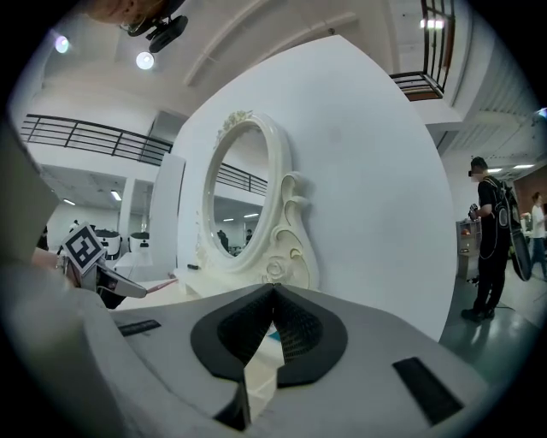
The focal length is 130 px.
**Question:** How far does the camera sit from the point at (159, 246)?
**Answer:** 38.1 inches

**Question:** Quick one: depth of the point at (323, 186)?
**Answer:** 12.1 inches

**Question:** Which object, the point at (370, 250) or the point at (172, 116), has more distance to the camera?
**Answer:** the point at (172, 116)

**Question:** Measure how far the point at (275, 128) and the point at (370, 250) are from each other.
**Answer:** 16.3 inches

